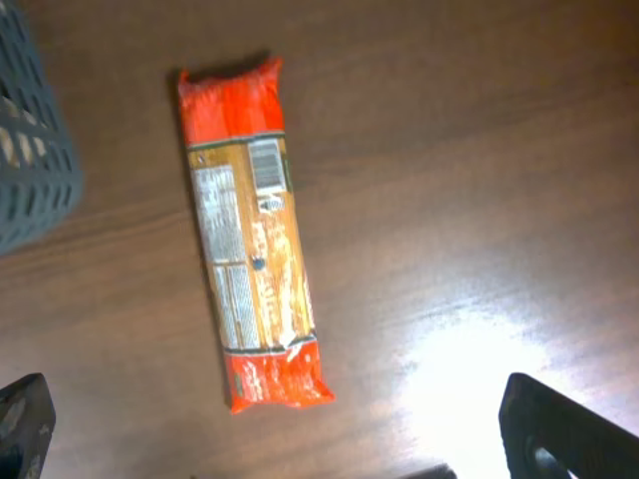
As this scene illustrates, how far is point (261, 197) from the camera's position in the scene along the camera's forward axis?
35.5cm

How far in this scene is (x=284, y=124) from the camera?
1.198 ft

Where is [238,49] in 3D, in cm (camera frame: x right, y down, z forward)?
(-7.0, -16.6, 37.1)

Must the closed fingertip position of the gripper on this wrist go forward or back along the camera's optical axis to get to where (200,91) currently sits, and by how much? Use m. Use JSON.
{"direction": "forward", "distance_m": 0.250}

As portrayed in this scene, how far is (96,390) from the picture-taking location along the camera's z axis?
1.294 feet

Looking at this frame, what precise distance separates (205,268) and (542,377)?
347 millimetres

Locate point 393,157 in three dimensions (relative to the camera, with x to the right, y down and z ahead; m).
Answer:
(0.066, -0.074, 0.399)

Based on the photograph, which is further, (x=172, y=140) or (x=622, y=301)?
(x=622, y=301)

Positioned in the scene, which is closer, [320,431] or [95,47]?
[95,47]

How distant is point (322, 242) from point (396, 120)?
0.128 meters

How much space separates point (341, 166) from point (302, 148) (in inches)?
1.53

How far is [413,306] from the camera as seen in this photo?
1.379ft

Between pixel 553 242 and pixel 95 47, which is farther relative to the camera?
pixel 553 242

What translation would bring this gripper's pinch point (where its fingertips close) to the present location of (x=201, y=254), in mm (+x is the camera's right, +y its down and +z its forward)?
(-100, -20, 295)

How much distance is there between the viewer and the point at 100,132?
0.365 m

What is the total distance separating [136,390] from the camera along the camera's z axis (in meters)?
0.399

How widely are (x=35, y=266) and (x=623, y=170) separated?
55.4cm

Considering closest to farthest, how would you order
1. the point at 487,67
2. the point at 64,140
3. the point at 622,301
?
the point at 64,140
the point at 487,67
the point at 622,301

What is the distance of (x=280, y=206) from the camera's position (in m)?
0.361

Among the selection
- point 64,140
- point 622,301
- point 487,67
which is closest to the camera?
point 64,140

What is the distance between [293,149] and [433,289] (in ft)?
0.610

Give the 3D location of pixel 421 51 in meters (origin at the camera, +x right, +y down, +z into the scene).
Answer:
(0.090, -0.167, 0.390)

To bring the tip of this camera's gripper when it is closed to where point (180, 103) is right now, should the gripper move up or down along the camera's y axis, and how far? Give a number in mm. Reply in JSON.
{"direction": "up", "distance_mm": 149}

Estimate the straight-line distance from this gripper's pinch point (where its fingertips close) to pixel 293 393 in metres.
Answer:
0.308

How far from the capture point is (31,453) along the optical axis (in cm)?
8.1

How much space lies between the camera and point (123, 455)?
406 mm

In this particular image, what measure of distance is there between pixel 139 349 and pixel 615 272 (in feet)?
1.518
